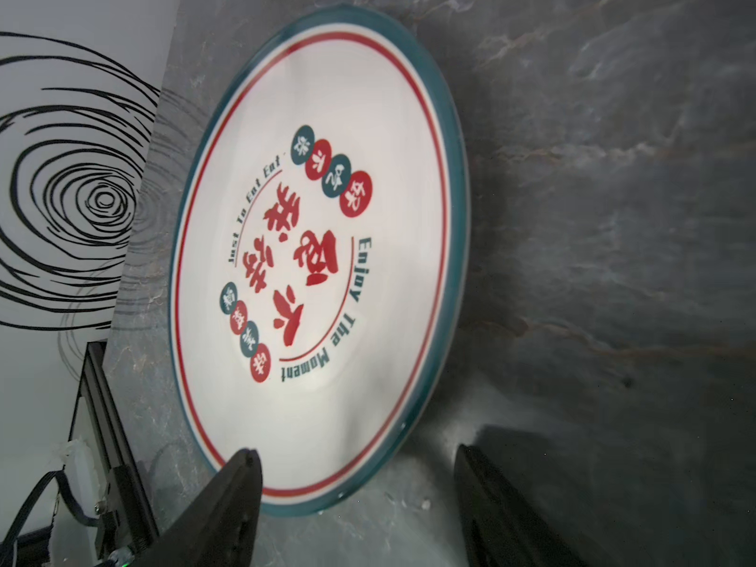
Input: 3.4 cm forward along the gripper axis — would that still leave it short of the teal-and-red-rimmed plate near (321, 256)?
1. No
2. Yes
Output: 2
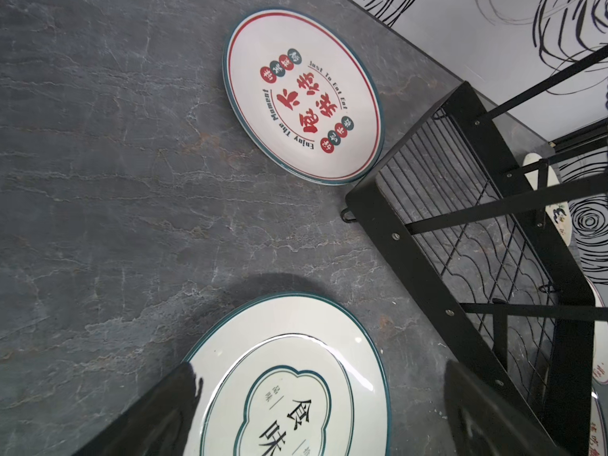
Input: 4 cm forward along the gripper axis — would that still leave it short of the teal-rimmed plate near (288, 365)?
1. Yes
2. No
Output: 1
